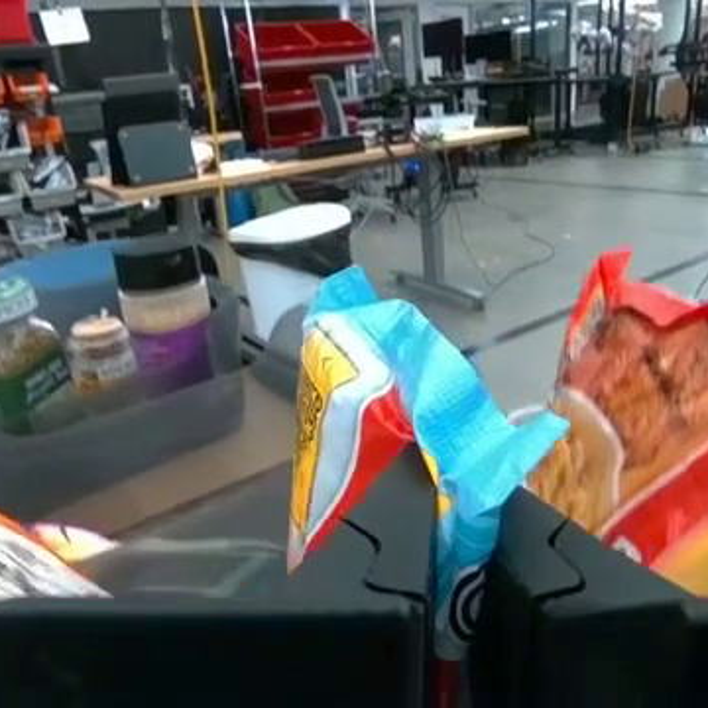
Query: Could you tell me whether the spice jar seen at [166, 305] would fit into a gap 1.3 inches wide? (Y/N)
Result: N
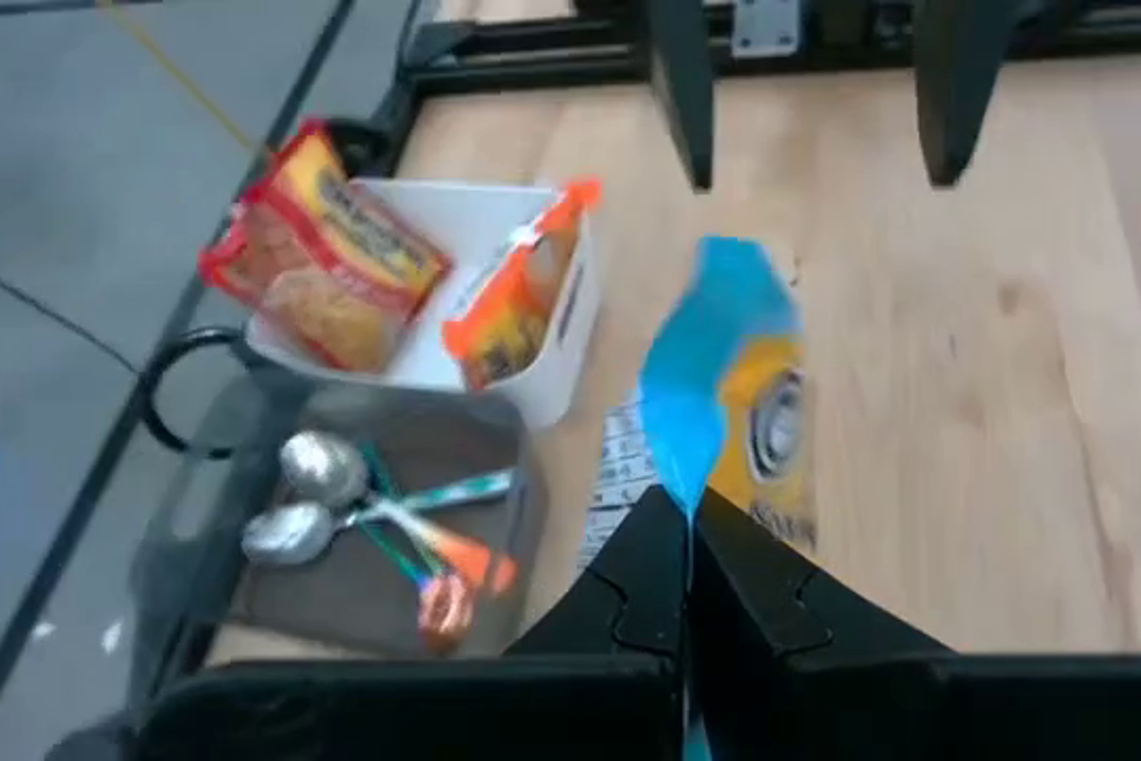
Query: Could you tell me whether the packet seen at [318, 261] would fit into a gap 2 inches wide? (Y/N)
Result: N
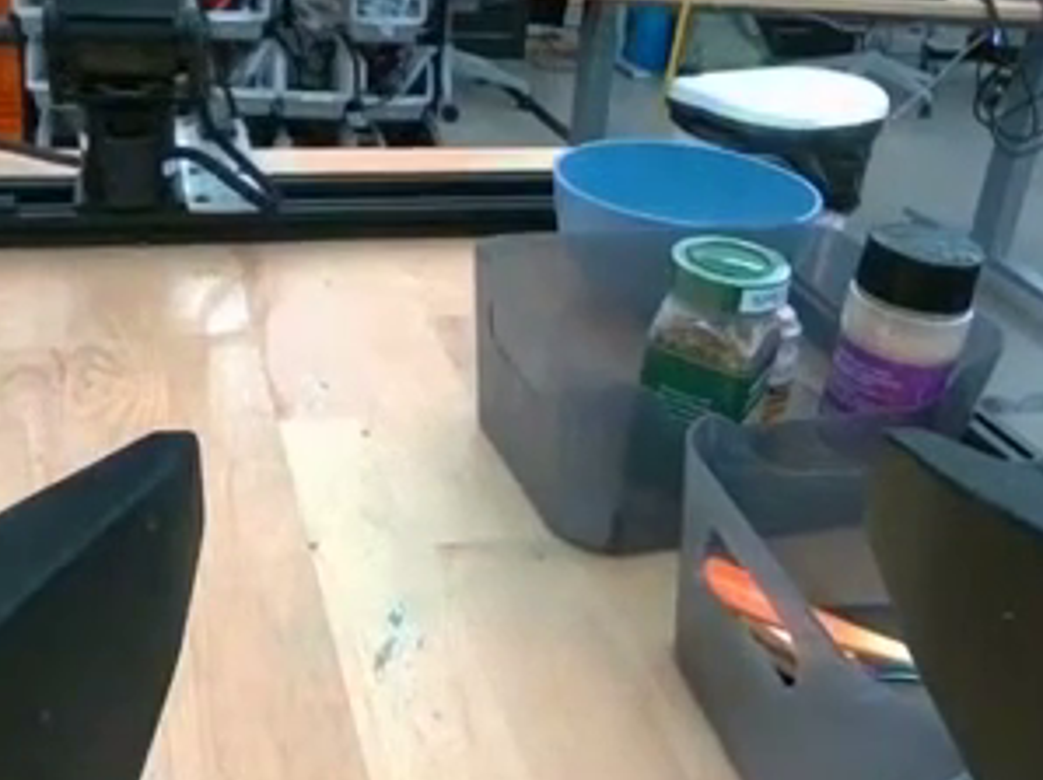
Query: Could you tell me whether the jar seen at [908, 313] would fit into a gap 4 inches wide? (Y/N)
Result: Y
